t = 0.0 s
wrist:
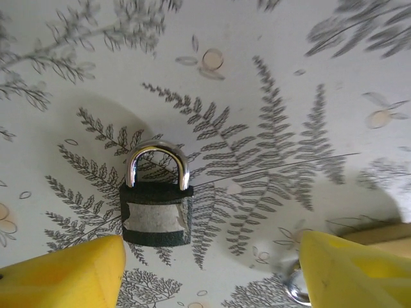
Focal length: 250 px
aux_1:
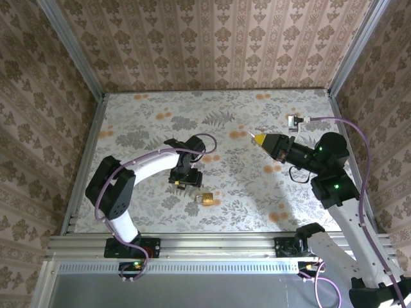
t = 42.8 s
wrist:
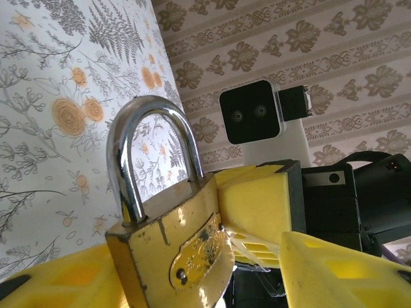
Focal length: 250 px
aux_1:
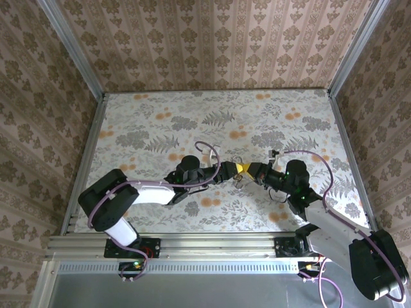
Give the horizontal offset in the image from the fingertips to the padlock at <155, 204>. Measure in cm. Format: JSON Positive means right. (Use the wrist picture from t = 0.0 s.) {"right_cm": -2.4}
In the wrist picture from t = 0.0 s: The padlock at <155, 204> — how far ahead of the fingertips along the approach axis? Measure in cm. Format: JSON {"estimate_cm": 1.6}
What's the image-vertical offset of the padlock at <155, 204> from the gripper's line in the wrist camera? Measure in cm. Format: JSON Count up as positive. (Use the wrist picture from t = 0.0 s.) {"up_cm": 0.7}
